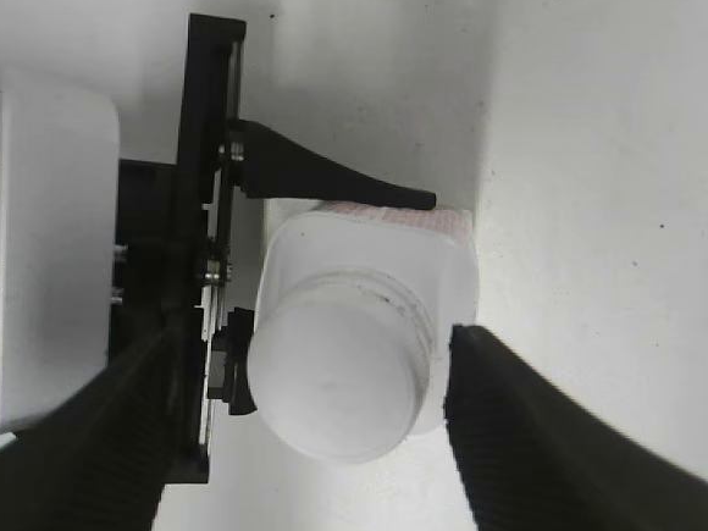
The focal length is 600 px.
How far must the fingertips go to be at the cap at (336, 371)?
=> About 0.4 cm straight-line.
